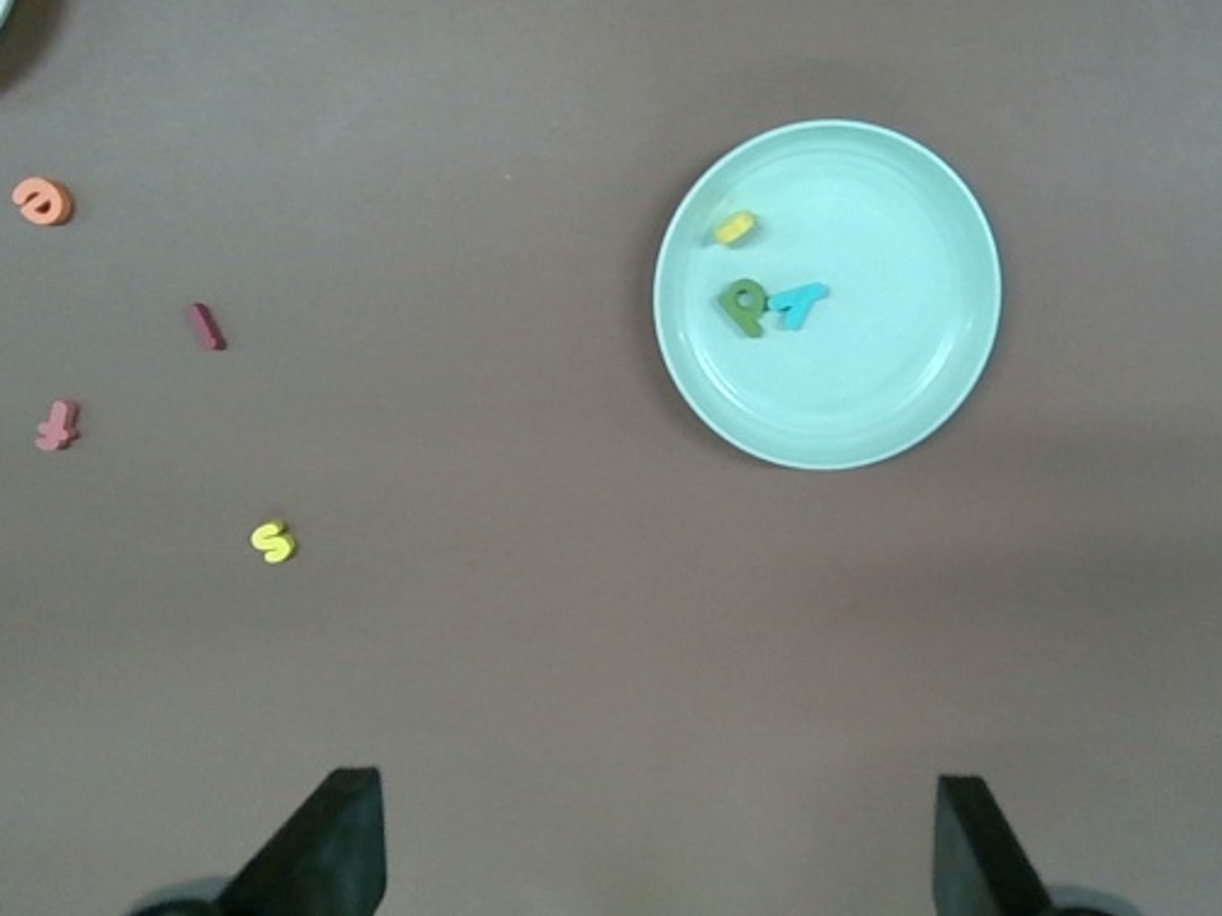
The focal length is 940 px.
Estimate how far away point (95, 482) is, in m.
0.581
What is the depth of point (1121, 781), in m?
0.644
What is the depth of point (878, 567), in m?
0.603
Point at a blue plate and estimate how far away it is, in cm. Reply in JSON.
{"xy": [861, 212], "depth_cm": 54.4}
